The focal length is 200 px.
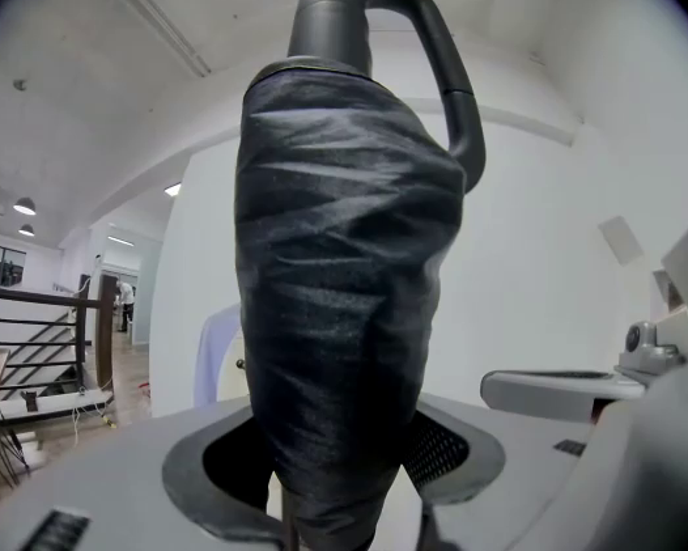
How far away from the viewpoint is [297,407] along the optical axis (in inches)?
2.35

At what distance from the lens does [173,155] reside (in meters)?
1.073

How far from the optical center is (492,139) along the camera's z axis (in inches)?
28.20

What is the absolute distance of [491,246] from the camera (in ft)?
2.043

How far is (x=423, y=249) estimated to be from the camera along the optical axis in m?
0.062

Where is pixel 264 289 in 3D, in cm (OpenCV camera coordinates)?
(-2.5, 0.4, 6.0)

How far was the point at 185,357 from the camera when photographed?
73.3 cm

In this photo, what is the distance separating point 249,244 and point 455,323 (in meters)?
0.678

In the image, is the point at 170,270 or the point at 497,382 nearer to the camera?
the point at 497,382

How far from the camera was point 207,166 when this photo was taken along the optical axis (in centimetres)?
100.1

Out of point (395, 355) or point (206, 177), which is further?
point (206, 177)

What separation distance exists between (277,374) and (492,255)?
0.789 metres

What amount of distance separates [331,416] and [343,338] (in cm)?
3.0

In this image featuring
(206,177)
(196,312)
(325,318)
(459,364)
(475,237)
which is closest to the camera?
(325,318)

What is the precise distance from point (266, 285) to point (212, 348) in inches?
17.32

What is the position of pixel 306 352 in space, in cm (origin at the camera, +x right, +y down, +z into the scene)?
(-1.2, 2.4, 5.9)

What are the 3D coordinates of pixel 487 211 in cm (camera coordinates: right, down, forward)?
(54.5, -25.2, 65.3)

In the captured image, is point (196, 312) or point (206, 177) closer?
point (196, 312)

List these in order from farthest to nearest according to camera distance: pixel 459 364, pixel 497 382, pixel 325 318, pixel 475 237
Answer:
pixel 475 237 → pixel 459 364 → pixel 497 382 → pixel 325 318

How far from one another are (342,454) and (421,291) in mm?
71

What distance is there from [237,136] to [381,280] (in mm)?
1461

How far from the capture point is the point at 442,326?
59.2cm

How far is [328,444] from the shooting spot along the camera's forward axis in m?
0.060
